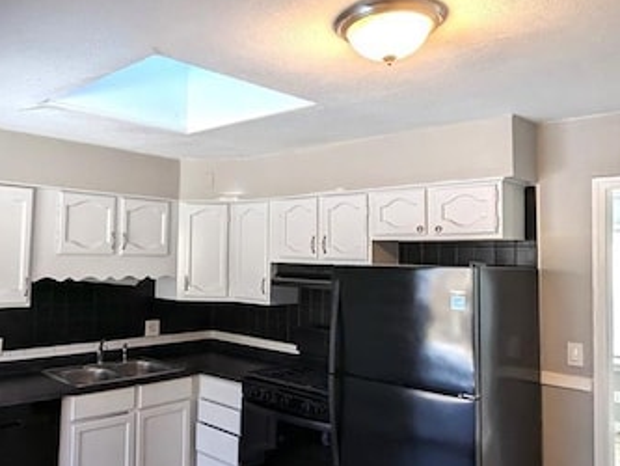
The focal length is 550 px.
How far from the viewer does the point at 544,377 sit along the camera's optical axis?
3043mm

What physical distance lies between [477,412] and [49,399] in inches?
86.8

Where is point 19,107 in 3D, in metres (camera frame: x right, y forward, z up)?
(-1.45, 2.56, 0.63)

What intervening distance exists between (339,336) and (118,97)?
1743 mm

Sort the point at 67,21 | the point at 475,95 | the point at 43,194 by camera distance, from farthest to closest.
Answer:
the point at 43,194
the point at 475,95
the point at 67,21

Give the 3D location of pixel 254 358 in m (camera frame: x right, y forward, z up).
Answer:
(-0.44, 4.17, -0.96)

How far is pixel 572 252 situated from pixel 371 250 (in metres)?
1.01

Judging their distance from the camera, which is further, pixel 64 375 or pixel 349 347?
pixel 64 375

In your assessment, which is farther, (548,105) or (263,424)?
(263,424)

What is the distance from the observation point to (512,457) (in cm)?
276

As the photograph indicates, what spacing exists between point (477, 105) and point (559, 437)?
1.72m

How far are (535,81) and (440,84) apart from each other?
1.22 feet

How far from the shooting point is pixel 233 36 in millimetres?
1794

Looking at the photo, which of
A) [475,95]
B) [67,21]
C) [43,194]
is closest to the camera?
[67,21]

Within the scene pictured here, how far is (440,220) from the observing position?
3058 mm

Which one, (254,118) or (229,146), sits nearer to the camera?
(254,118)

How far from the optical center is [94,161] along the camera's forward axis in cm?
345

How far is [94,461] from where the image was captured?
3.13m

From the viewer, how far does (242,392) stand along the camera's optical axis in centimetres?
339

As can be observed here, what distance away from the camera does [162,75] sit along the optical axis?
3.05 m

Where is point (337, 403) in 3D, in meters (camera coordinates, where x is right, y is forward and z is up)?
(0.13, 2.87, -0.87)

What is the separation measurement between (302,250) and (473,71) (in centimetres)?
168

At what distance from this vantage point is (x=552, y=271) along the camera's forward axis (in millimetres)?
3048
